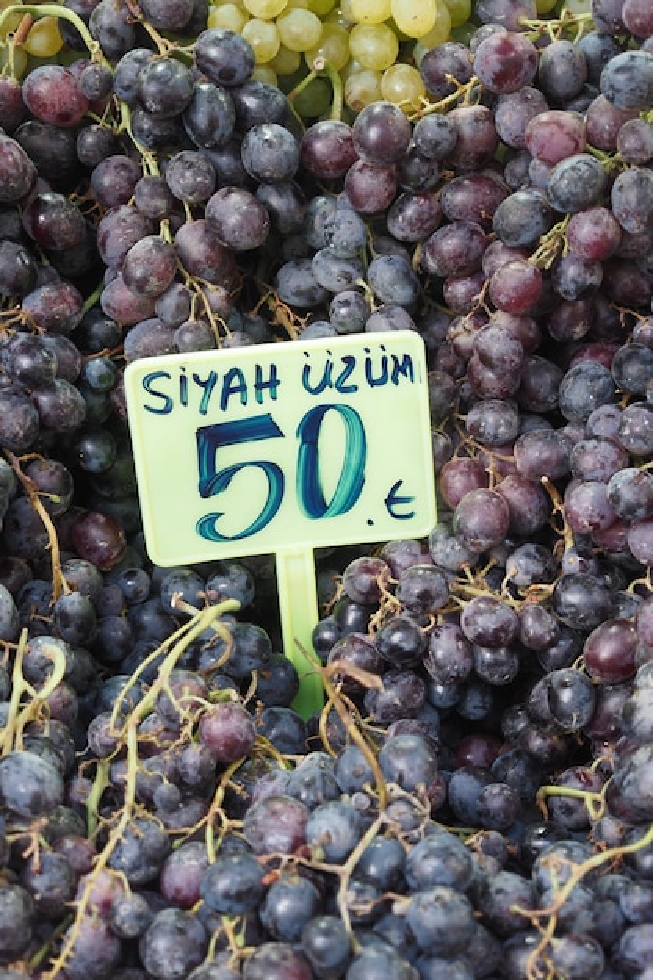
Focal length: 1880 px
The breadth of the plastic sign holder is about 11.0 centimeters.
